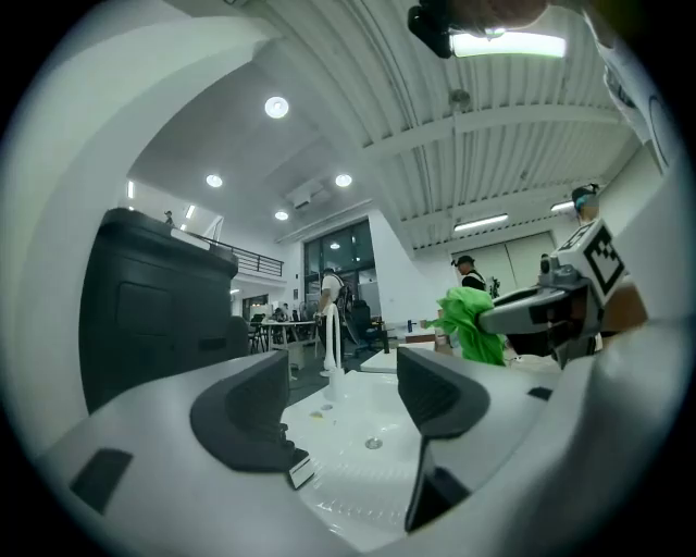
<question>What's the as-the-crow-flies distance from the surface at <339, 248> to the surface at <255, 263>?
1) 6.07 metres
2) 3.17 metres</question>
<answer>2</answer>
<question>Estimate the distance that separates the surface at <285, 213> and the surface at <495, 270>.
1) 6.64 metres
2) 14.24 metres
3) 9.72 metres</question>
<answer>1</answer>
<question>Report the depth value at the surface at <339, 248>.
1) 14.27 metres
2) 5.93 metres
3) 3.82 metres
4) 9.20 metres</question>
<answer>2</answer>
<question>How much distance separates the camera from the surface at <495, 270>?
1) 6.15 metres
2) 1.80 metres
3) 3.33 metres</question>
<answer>3</answer>
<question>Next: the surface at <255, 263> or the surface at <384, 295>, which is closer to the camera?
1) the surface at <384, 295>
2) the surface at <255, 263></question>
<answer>1</answer>
